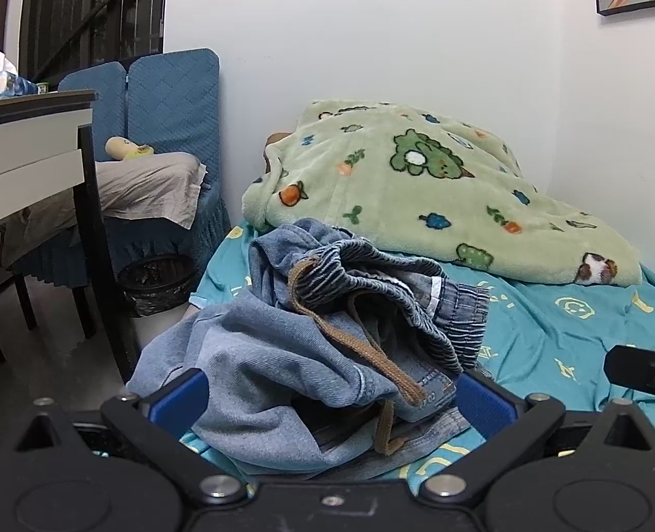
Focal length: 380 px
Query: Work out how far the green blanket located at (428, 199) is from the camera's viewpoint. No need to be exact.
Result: Maybe 732 millimetres.
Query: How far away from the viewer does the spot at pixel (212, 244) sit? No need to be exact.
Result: I'd say 1090 millimetres.
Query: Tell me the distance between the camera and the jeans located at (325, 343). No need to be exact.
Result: I'd say 223 millimetres.
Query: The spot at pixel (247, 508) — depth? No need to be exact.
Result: It's 52 millimetres away.
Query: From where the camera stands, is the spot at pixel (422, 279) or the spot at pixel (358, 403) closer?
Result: That's the spot at pixel (358, 403).
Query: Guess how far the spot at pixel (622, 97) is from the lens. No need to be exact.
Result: I'd estimate 784 millimetres.
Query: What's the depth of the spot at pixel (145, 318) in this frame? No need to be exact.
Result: Its depth is about 840 millimetres.
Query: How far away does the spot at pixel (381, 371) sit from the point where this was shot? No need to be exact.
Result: I'd estimate 230 millimetres.
